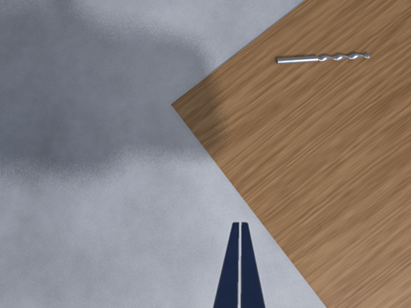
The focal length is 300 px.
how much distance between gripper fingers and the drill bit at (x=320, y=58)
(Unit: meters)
0.15 m

